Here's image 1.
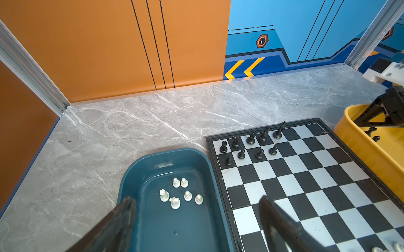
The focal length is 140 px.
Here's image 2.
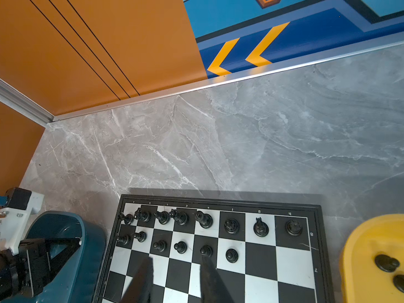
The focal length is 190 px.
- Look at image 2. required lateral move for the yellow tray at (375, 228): right
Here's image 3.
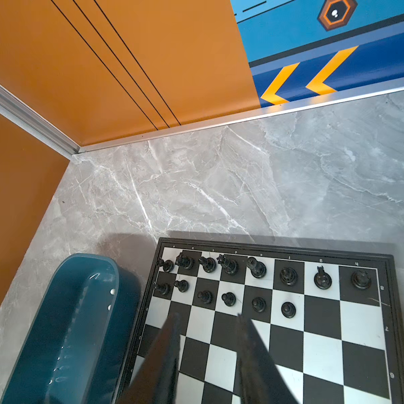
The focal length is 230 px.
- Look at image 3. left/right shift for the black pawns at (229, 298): right 3.0 cm
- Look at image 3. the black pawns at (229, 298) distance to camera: 27.9 cm
